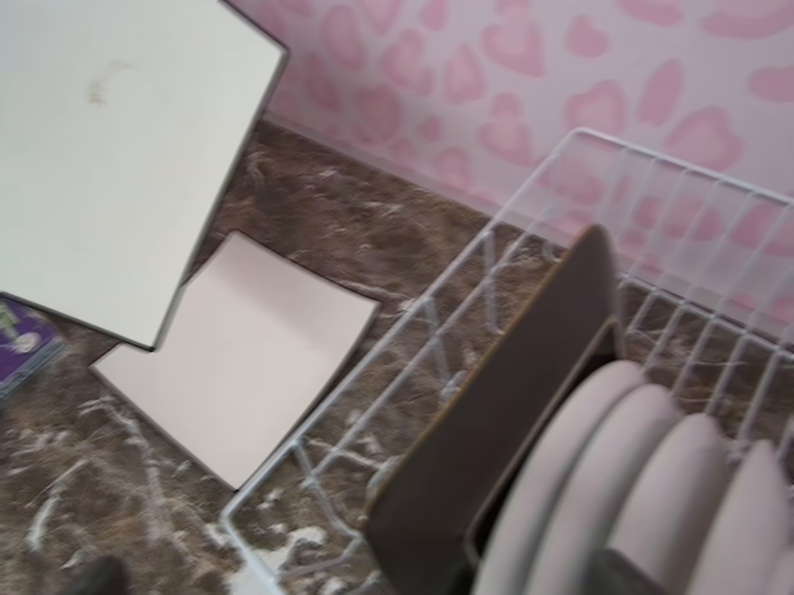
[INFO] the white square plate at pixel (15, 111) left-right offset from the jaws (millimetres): left 188
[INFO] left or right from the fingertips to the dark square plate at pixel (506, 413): right
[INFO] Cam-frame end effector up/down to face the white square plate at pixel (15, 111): up
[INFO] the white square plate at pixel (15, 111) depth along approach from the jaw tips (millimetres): 224
